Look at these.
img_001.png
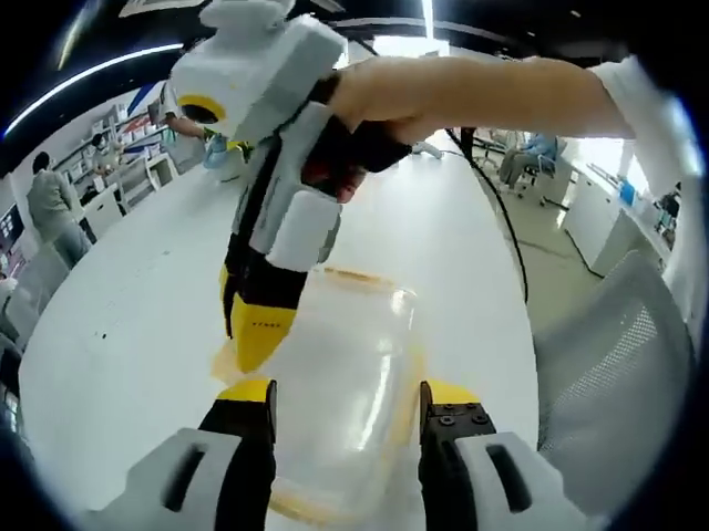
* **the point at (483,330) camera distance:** 229 mm
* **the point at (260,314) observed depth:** 98 mm
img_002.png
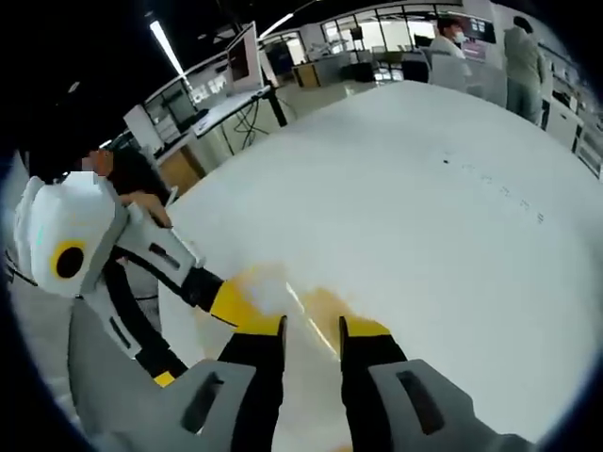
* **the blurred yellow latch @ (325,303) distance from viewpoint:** 214 mm
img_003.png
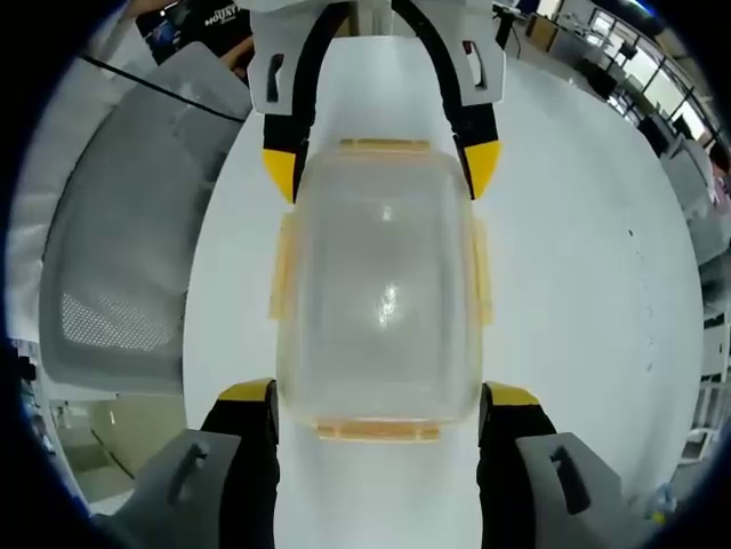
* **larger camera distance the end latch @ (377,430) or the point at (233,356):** The point at (233,356)
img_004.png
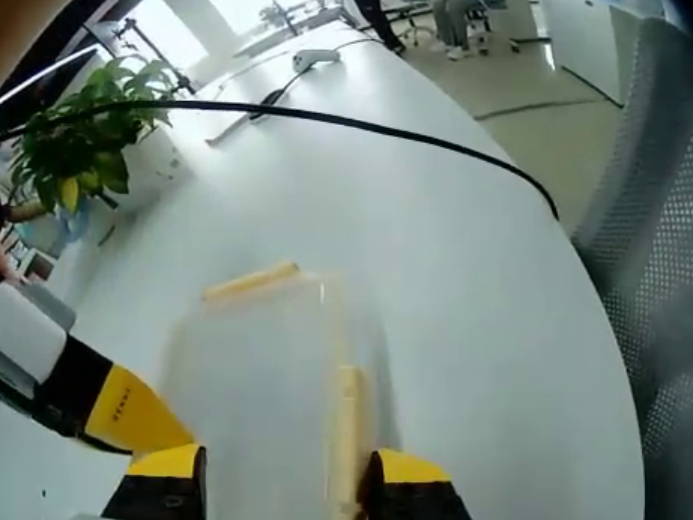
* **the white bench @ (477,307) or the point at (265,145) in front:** The white bench @ (477,307)
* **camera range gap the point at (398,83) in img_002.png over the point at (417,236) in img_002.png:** 471 mm
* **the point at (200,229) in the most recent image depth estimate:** 383 mm
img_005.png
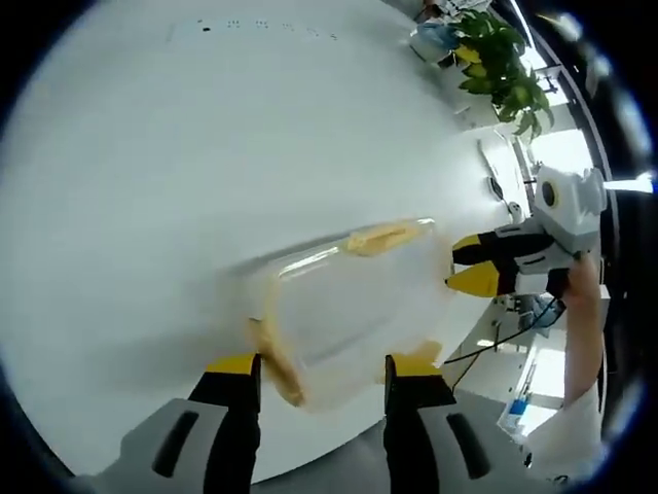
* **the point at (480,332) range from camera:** 2205 mm
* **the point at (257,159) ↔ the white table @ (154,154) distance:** 99 mm
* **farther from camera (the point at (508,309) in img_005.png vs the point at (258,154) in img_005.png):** The point at (508,309) in img_005.png
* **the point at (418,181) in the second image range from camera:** 283 mm
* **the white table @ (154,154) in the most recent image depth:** 130 mm
